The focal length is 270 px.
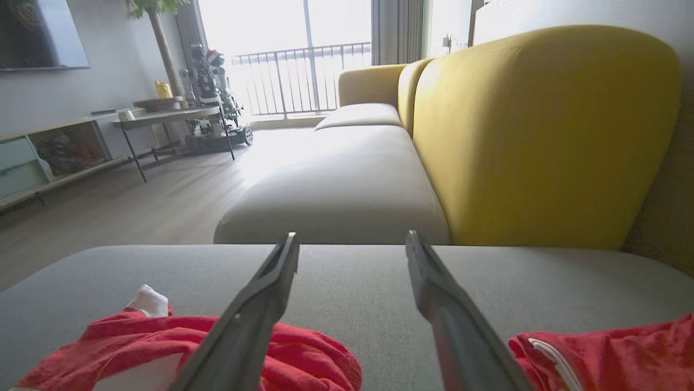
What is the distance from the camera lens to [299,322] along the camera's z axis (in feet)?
0.955

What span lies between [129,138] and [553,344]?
9.403ft

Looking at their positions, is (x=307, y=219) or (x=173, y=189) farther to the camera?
(x=173, y=189)

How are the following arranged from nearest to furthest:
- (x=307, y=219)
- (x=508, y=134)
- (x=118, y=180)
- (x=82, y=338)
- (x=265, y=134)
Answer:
(x=82, y=338)
(x=508, y=134)
(x=307, y=219)
(x=118, y=180)
(x=265, y=134)

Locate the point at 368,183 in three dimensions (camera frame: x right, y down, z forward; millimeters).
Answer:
(54, -32, 699)

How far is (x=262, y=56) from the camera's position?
325.9cm

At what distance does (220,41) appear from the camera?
126.75 inches

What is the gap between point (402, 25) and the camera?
283.7 cm

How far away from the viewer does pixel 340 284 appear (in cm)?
34.4

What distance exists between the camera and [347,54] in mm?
3146

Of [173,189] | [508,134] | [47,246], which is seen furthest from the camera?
[173,189]

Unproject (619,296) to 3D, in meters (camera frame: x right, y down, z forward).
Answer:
(0.318, 0.118, 0.304)

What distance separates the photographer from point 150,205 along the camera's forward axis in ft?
5.234

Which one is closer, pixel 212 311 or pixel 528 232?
pixel 212 311

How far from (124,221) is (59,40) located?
5.327 feet

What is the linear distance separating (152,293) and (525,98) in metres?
0.589

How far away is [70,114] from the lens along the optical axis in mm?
1998

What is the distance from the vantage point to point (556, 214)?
0.452 meters

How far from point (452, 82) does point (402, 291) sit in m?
0.546

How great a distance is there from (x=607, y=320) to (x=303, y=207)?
0.525 metres

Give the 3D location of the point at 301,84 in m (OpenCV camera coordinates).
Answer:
(-0.590, -1.386, 3.361)

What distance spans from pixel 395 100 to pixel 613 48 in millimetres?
2119

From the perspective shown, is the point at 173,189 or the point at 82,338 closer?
the point at 82,338
